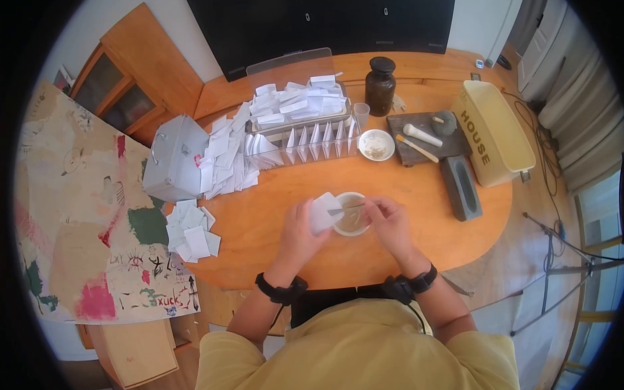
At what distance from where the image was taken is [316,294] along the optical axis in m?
0.576

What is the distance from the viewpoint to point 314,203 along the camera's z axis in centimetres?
40.0

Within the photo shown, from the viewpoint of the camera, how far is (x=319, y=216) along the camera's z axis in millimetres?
397

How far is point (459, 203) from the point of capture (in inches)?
15.61

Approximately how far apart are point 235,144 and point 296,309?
55.0 cm

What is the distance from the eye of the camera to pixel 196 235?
514mm

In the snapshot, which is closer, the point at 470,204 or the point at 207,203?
the point at 470,204

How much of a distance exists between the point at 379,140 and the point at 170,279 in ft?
4.306

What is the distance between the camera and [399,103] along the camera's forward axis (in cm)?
54.0

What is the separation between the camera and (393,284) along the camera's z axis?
328 millimetres

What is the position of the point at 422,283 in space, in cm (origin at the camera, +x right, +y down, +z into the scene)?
(19.0, 15.5, 29.3)

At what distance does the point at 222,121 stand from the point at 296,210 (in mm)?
478

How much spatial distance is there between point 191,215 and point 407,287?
0.577 metres

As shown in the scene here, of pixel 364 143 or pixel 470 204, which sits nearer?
pixel 470 204

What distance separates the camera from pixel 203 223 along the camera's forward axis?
52.5 cm

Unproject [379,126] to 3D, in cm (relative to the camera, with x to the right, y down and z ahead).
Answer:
(19.3, -20.2, 54.9)

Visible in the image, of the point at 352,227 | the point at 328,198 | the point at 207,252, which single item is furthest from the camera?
the point at 207,252

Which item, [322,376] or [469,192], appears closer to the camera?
[322,376]

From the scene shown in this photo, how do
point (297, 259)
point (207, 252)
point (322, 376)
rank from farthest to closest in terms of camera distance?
point (207, 252)
point (297, 259)
point (322, 376)

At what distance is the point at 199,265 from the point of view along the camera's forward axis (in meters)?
0.506

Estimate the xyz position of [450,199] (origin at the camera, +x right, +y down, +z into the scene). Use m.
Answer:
(0.353, 0.010, 0.436)

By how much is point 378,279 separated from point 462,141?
1.449 ft

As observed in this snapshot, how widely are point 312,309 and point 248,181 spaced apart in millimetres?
446
